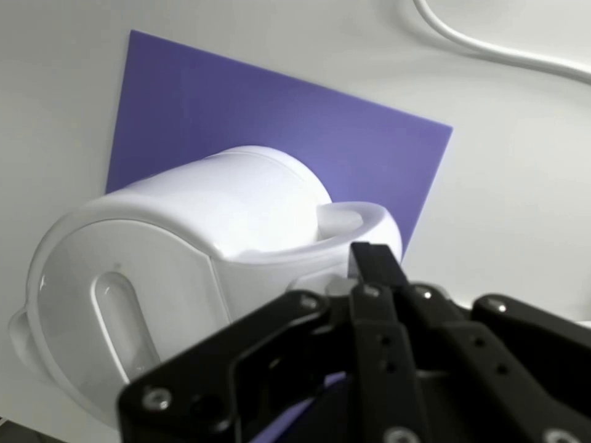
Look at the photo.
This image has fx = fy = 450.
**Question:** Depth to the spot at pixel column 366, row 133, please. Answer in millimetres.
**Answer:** around 337 mm

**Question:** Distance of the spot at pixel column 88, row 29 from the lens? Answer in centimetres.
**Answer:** around 36.9 cm

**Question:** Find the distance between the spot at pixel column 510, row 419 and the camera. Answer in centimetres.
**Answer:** around 7.5 cm

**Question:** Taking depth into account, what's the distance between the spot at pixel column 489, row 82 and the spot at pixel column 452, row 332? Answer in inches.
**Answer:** around 10.2 in

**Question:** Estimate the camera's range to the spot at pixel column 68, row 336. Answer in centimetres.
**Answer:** around 21.3 cm

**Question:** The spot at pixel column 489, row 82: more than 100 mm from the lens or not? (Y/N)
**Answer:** Y

